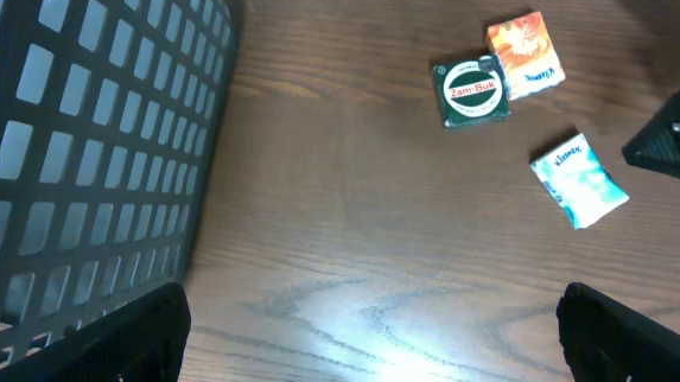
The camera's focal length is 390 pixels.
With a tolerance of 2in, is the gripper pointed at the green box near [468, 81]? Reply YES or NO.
NO
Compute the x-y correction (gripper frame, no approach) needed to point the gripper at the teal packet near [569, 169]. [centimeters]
18.4cm to the right, then 8.4cm down
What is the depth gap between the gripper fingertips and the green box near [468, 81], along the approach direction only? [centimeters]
30.2cm
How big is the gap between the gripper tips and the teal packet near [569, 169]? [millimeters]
320mm
